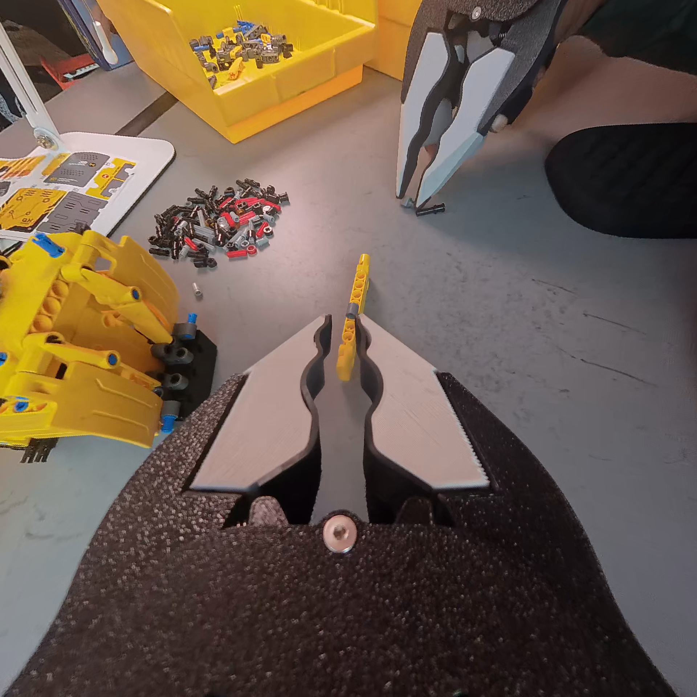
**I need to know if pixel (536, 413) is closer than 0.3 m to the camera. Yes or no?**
Yes

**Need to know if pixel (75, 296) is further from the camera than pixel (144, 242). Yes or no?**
No

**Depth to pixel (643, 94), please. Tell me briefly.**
Depth: 0.319 m.

